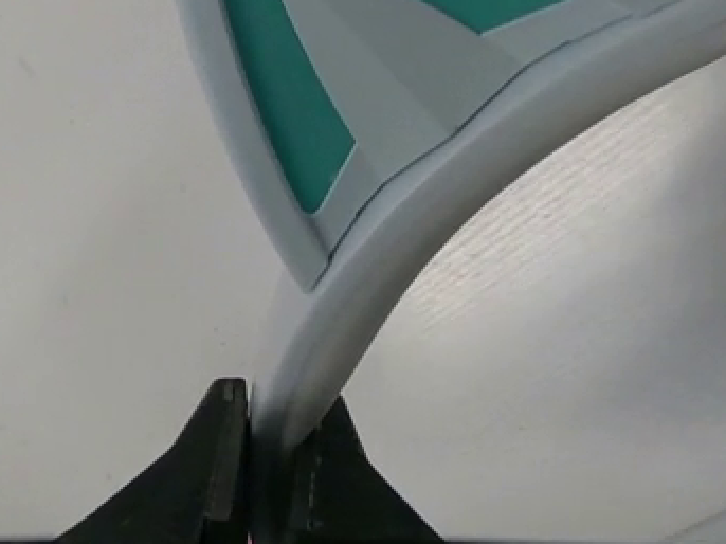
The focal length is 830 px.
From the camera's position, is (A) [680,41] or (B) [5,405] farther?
(B) [5,405]

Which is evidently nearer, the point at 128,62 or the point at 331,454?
the point at 331,454

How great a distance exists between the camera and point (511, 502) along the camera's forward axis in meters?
0.373

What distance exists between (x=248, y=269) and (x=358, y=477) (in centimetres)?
32.3

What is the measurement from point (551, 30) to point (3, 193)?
0.461 m

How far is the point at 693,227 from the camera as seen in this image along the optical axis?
0.317 m

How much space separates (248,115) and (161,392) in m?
0.387

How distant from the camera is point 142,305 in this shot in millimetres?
450

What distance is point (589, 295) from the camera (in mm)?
339

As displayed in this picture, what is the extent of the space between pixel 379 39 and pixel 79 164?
39.8 cm

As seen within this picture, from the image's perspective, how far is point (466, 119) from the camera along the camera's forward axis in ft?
0.299

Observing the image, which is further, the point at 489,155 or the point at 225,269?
the point at 225,269

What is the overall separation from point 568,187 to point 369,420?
0.474 ft

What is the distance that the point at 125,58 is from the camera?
0.422m

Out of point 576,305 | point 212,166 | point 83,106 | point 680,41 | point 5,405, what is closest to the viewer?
point 680,41

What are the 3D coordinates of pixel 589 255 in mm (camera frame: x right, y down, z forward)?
(90, -6, 337)

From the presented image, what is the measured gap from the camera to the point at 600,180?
0.330m

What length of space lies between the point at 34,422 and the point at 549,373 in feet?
1.080

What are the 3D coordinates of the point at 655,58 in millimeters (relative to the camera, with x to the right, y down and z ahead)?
(29, -21, 84)

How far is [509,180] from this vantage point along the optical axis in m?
0.095

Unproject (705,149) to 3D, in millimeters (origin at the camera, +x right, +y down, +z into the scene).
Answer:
(124, -44, 311)

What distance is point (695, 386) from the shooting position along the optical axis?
1.075ft

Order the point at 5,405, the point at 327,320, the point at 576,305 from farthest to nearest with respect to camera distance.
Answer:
1. the point at 5,405
2. the point at 576,305
3. the point at 327,320
